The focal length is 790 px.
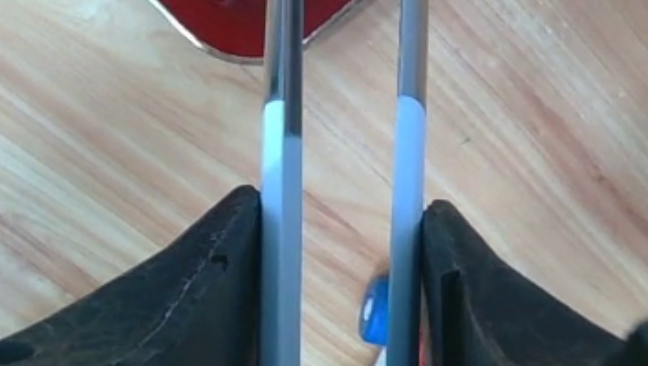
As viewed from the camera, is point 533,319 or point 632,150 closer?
point 533,319

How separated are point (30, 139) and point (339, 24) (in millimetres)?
129

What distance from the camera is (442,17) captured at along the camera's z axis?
0.282 m

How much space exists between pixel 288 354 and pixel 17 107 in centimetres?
21.7

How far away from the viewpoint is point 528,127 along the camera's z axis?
0.999 feet

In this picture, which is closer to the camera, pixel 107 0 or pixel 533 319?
pixel 533 319

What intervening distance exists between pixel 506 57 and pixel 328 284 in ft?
0.408

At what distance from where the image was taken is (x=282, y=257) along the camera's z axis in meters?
0.129

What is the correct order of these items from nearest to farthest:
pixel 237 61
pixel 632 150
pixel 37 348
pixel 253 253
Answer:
1. pixel 37 348
2. pixel 253 253
3. pixel 237 61
4. pixel 632 150

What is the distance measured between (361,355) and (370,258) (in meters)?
0.053

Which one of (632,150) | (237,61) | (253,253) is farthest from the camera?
(632,150)

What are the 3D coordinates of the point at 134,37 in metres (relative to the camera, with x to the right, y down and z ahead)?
(-0.069, -0.054, 0.289)

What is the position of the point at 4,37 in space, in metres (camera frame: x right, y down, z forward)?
(-0.116, -0.054, 0.290)

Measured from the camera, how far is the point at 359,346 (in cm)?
36.1

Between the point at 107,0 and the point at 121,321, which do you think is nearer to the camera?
the point at 121,321

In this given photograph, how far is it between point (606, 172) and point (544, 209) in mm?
29

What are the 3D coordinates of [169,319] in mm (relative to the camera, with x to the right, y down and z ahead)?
(-17, 15, 89)

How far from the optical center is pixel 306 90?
11.77 inches

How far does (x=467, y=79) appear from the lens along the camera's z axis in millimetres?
295

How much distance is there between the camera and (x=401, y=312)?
124mm

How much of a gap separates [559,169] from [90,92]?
0.610 feet

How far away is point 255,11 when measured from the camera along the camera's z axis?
280mm

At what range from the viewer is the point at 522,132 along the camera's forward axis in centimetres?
30.6
